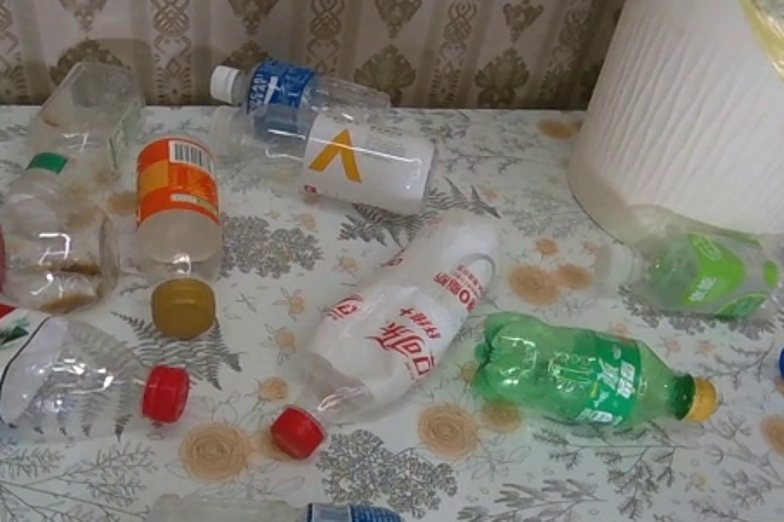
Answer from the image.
**Turning the picture 90 degrees anticlockwise into portrait, which half would hold the green bottle near (581, 377), the bottom or top? Return JSON.**
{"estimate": "top"}

**Which border of the image, right or left, is nearer to the green bottle near (581, 377)? Return JSON.**
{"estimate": "right"}

